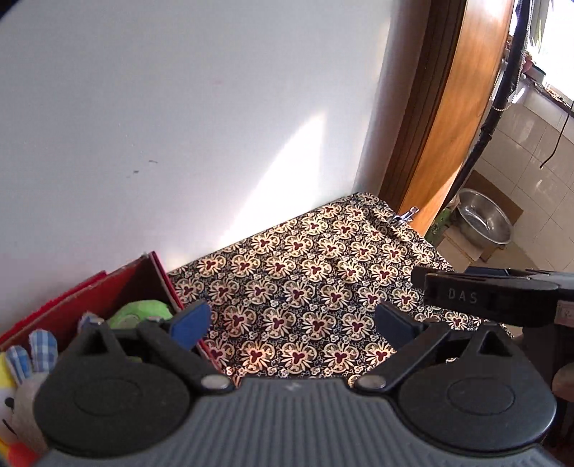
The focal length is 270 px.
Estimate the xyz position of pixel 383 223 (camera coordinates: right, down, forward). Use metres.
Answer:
(0.160, -0.029, 0.469)

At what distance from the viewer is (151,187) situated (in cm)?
27.9

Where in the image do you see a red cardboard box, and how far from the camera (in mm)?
(118, 283), 219 mm

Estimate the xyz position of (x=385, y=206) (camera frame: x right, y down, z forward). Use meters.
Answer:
(0.179, -0.066, 0.509)

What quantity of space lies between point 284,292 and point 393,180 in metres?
0.35

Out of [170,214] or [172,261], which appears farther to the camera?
[172,261]

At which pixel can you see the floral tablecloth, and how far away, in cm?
(305,280), 38.8 cm

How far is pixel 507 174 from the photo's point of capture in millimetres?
1363

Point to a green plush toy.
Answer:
(141,313)

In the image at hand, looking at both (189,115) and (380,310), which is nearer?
(380,310)

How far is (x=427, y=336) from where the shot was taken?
0.08 m

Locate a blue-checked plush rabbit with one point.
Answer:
(44, 352)

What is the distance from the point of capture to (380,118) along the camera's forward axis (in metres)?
0.42

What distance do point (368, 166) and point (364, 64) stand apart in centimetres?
22.0

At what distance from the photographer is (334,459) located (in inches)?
1.43

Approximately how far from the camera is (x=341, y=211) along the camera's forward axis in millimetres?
485

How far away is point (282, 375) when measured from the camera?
0.30 m

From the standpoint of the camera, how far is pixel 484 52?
33.6 cm

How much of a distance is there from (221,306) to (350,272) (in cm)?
19.6

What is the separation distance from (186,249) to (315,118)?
267 mm

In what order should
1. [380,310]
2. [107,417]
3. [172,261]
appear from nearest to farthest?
[107,417]
[380,310]
[172,261]
